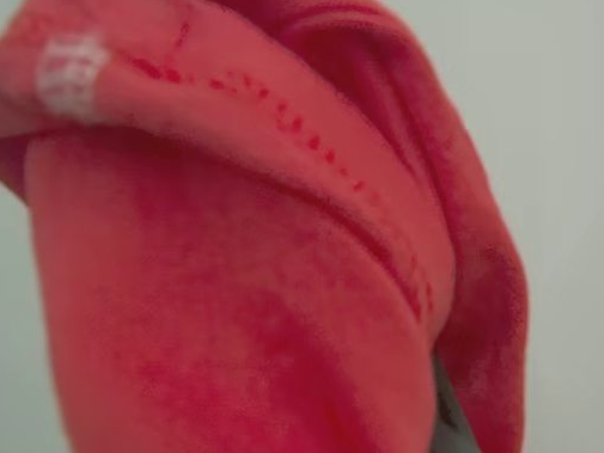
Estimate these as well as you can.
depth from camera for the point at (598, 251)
~0.437 m
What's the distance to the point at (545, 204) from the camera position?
~0.440 m
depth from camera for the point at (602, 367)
~0.449 m
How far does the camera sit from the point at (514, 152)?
~0.439 m
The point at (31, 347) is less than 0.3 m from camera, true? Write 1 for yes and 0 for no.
0
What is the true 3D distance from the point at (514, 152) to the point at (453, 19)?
~0.106 m
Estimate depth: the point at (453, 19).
~0.436 m
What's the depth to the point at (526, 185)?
~0.441 m
